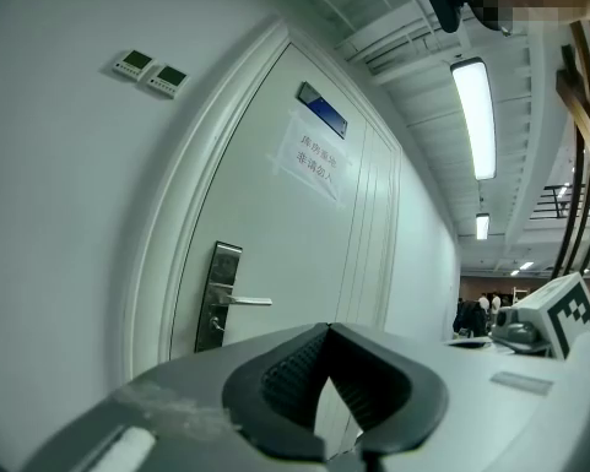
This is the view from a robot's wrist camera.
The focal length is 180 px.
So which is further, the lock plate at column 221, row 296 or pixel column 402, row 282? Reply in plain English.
pixel column 402, row 282

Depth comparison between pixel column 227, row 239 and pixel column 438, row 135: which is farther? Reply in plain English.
Pixel column 438, row 135, by depth.

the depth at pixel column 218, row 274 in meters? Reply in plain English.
That's 0.458 metres.

